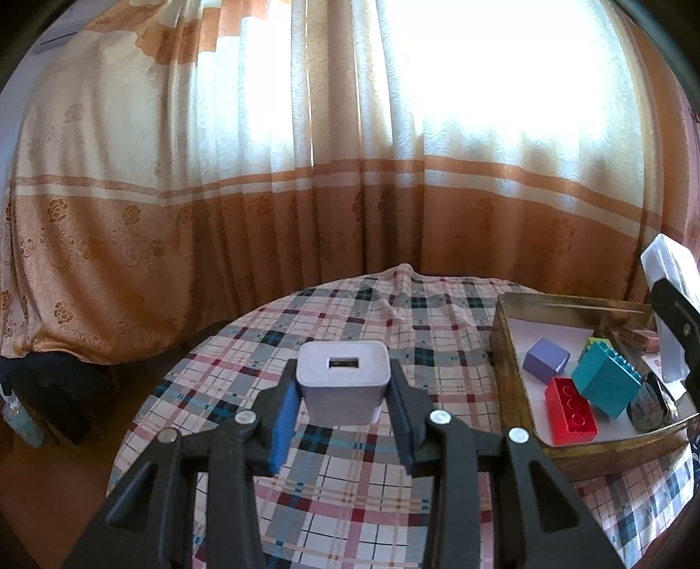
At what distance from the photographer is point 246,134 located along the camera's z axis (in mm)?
723

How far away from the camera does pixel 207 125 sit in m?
0.824

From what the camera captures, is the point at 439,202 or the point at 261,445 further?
the point at 439,202

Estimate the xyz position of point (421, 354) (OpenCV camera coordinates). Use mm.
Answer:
(79, 55, 257)

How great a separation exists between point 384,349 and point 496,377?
0.553ft

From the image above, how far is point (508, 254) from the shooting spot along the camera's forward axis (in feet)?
1.556

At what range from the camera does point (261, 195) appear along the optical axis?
2.661 feet

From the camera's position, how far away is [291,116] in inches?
24.08

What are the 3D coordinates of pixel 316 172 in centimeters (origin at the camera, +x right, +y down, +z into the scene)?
(-6.9, -34.3, 66.0)

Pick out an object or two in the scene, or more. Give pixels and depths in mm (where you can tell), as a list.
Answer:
- teal building brick [606, 385]
- white USB charger [344, 381]: 101 mm
- metal tin [510, 350]: 181 mm
- red building brick [571, 410]
- lilac cube [547, 359]: 190 mm

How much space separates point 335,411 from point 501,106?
0.579m

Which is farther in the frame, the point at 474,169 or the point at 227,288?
the point at 227,288

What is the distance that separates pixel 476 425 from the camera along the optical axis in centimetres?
17.6

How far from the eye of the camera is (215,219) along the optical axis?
3.293 ft

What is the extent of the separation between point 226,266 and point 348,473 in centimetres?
111.6

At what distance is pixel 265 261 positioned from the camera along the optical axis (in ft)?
3.034

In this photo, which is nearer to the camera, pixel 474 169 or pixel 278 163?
pixel 474 169

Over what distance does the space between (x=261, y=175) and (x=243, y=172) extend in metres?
0.088
